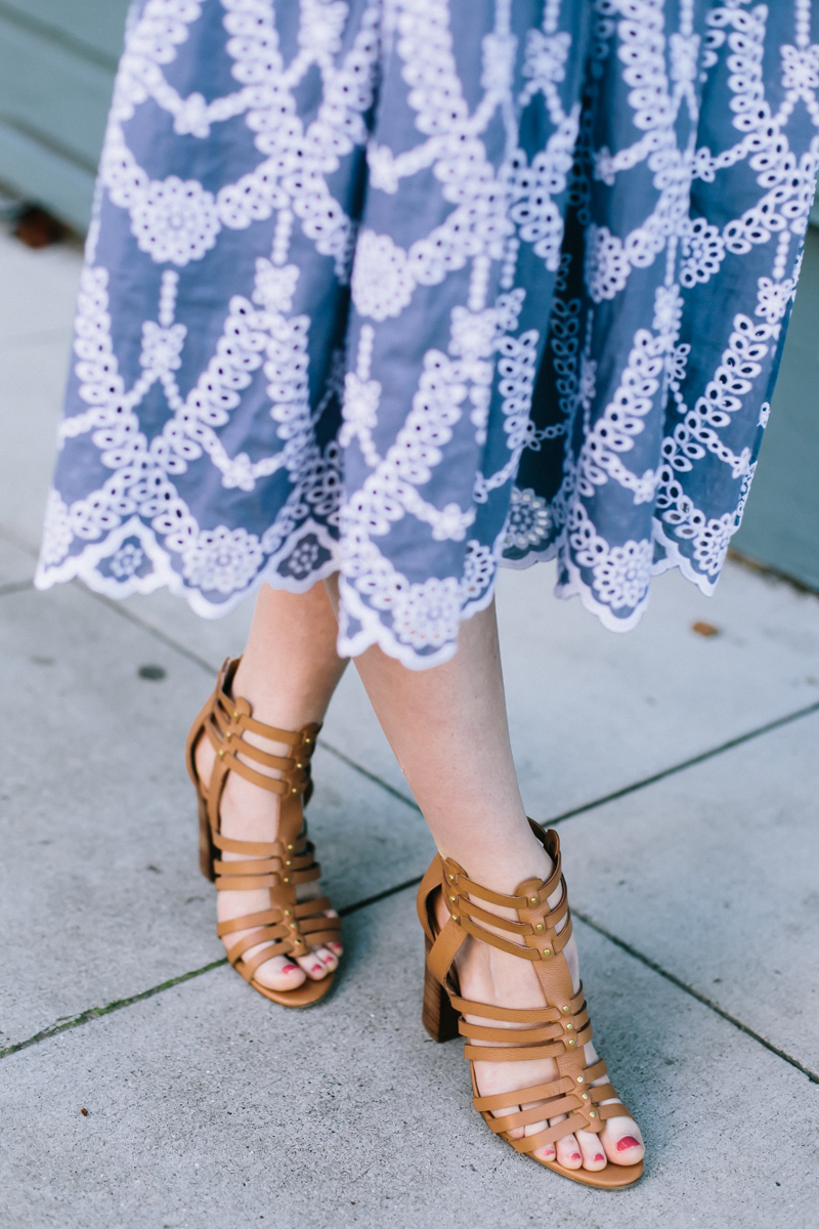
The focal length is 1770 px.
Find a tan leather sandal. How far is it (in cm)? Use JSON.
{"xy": [535, 1022], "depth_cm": 110.7}
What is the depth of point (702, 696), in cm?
161.4
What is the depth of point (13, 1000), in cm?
119.0
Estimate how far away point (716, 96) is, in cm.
99.4
